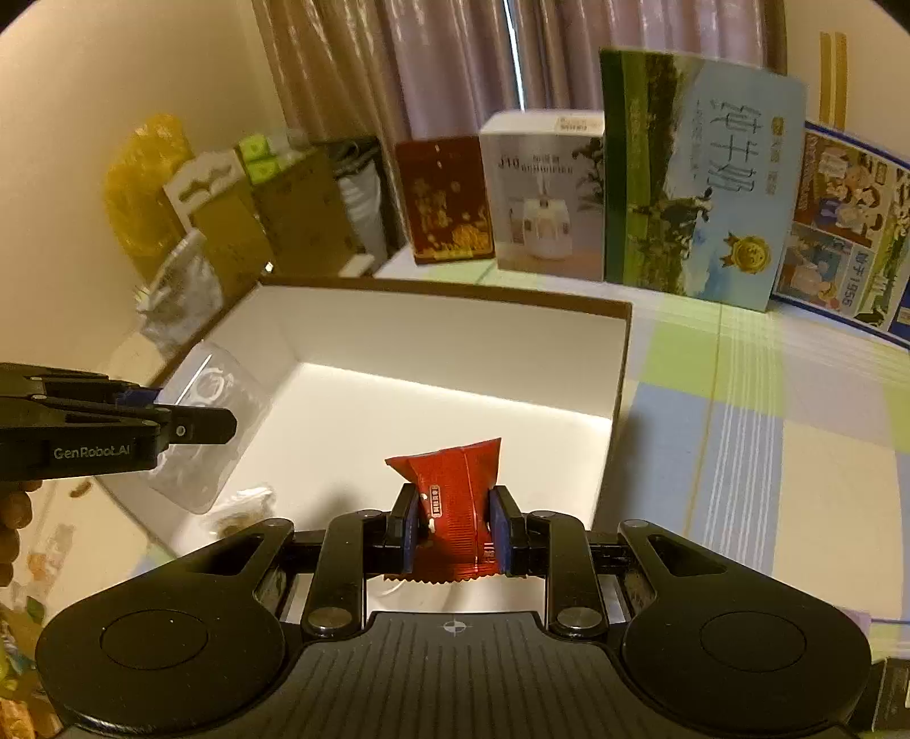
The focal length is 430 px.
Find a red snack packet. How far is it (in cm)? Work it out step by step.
Pixel: (456, 478)
Edges: (443, 449), (462, 579)
Span in the image = √((462 − 443)² + (579 − 449)²) = 131 px
True span ≈ 4.4 cm
Distance from the camera = focal length × true span / span in the image = 430 × 4.4 / 131 = 14.4 cm
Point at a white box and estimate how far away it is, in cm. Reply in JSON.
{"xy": [541, 157], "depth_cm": 38.7}
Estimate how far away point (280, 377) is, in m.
0.436
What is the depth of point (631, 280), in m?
0.450
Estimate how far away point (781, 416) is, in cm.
30.1
